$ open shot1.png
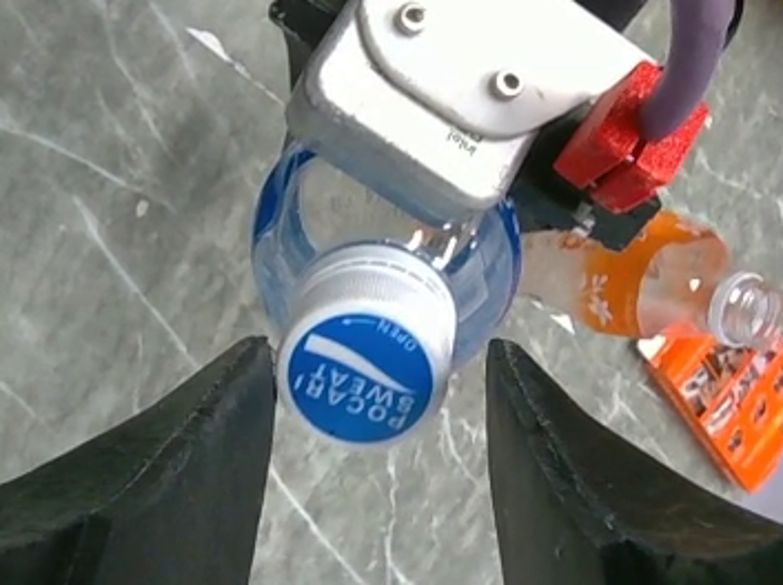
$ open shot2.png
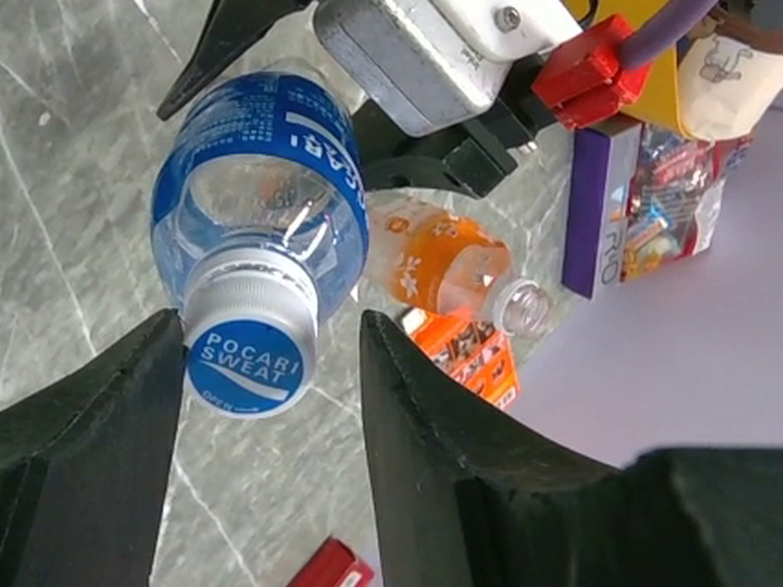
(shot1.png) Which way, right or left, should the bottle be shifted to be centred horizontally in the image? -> Left
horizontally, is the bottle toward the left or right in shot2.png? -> Left
